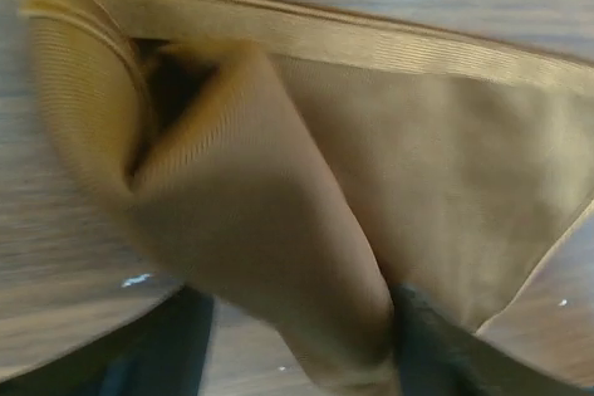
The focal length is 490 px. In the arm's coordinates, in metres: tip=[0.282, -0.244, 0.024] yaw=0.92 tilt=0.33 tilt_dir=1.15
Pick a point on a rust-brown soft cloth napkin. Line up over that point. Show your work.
Rust-brown soft cloth napkin: pixel (299, 157)
Spot straight below the gripper: (301, 289)
Offset right in the picture ≈ -0.002 m
Offset up in the picture ≈ 0.055 m
Picture right, in the arm's axes = (cos(yaw), sin(yaw)) = (cos(0.92), sin(0.92)) = (0.606, 0.796)
Picture up, in the arm's axes = (-sin(yaw), cos(yaw)) = (-0.796, 0.606)
Move = offset right × picture right + offset up × picture up = -0.002 × (0.606, 0.796) + 0.055 × (-0.796, 0.606) = (-0.045, 0.032) m
Goal = tip + move = (0.282, -0.244) + (-0.045, 0.032) = (0.237, -0.212) m
Length of the move = √((-0.045)² + 0.032²) = 0.055 m
Lined up before the move (within 0.02 m)? 0.055 ≥ 0.02, so no
